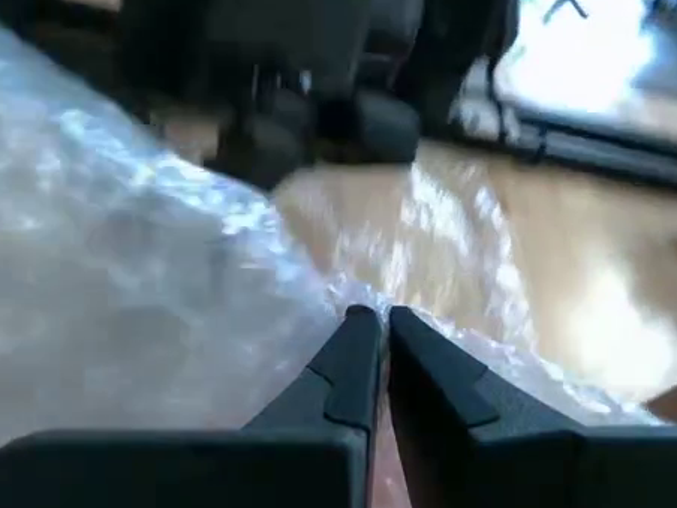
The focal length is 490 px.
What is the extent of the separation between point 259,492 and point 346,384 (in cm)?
3.3

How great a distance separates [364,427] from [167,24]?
0.466 feet

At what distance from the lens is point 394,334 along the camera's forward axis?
91mm

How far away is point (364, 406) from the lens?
63mm

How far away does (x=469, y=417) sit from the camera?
0.060 meters

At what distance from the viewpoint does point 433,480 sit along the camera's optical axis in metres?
0.069

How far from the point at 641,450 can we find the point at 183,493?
3.4 centimetres

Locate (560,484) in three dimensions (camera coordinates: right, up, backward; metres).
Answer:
(0.017, -0.018, -0.038)

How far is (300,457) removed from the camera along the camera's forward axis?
35 mm

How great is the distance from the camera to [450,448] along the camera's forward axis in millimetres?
62

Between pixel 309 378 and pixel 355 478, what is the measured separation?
0.035m

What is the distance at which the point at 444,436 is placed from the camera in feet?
0.212

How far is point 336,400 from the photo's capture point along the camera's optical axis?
0.064 m

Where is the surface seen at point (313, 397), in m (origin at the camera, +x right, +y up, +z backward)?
(-0.003, -0.019, -0.065)

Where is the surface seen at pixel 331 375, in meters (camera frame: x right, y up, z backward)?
(-0.001, -0.018, -0.071)

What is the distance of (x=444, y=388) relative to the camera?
0.223 feet
